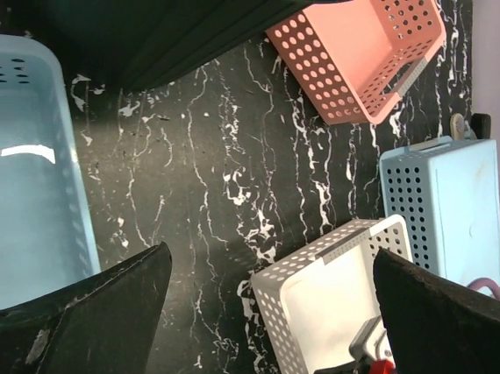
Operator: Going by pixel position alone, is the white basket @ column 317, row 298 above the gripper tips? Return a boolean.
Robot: False.
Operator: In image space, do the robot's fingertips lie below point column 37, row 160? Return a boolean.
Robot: True.
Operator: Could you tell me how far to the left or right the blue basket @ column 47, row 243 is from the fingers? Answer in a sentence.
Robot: The side offset from the fingertips to the blue basket @ column 47, row 243 works out to 201 millimeters to the left.
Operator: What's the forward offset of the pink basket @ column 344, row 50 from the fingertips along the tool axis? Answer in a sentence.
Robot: Along the tool axis, the pink basket @ column 344, row 50 sits beyond the tool tip by 400 millimeters.
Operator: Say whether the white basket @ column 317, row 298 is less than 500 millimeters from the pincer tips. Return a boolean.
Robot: true
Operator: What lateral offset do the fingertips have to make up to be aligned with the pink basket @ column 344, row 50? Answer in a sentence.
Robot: For the fingers to line up with the pink basket @ column 344, row 50, the hand should shift 96 millimeters to the right.
